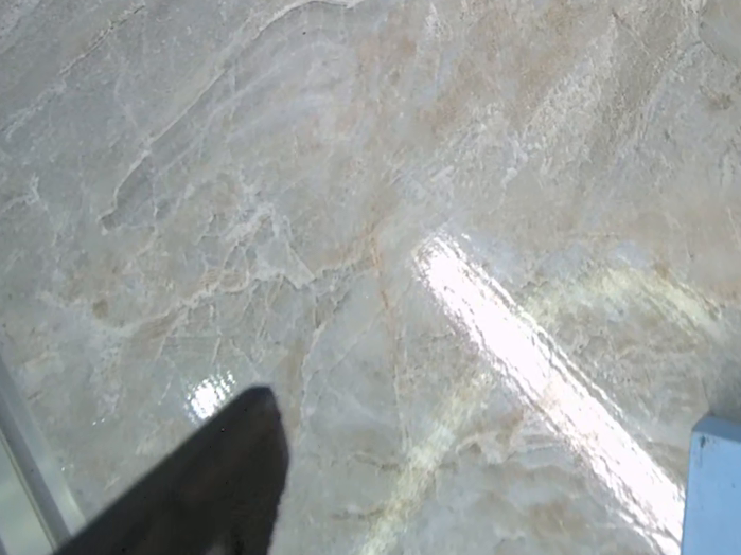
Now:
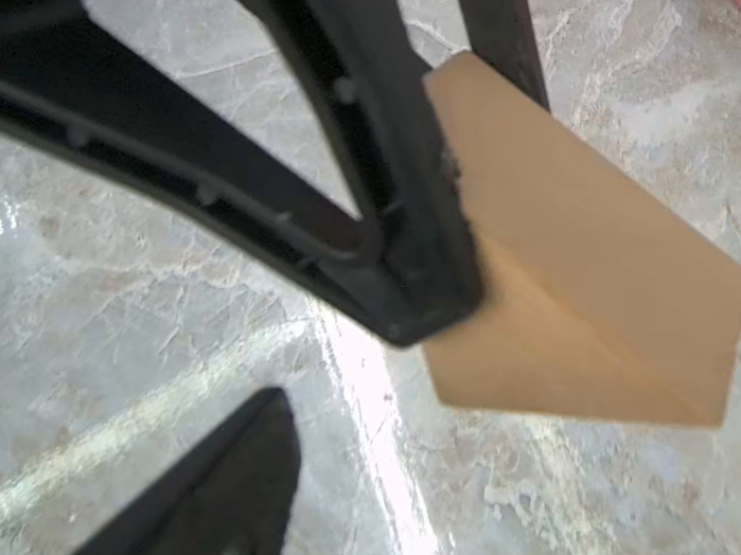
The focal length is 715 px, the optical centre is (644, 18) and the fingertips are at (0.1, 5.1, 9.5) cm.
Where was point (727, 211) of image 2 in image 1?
[615, 17]
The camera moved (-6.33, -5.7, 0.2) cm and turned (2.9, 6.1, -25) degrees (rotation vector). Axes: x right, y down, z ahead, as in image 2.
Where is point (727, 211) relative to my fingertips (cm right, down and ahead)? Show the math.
In image 1: (615, 17)
Lens distortion: small
Without the rotation = (615, 17) rotated by (-2.9, -6.1, 25) degrees = (536, 23)
Disparity in x = 536 - 727 = -191 px
Pixels from centre = 536 - 644 = -108 px
Depth = (focal length * move right - pixels from centre * move ahead) / disparity = (715 * (-6.33) - (-108) * 0.2) / (-191) = (-4525.95 - (-21.6)) / (-191) = -4504.35 / (-191) = 23.6 cm
Right of the camera ~ 2.7 cm
Down from the camera ~ 6.0 cm
From the fingertips = (right, down, depth) - fingertips = (2.7, 6.0, 23.6) - (0.1, 5.1, 9.5) = (2.6, 0.9, 14.1) cm
Would the fingertips close on that exact spot? no
